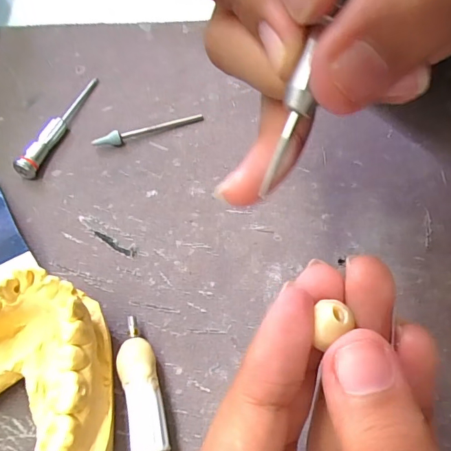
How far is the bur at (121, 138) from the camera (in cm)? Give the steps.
Endpoints: (91, 142), (203, 120)
Actual size ≈ 5.0 cm
Apparent size = √((203 − 91)² + (142 − 120)²) = 114 px
Focal length ≈ 430 px
Depth = focal length × actual size ÷ apparent size = 430 × 5.0 ÷ 114 = 18.9 cm
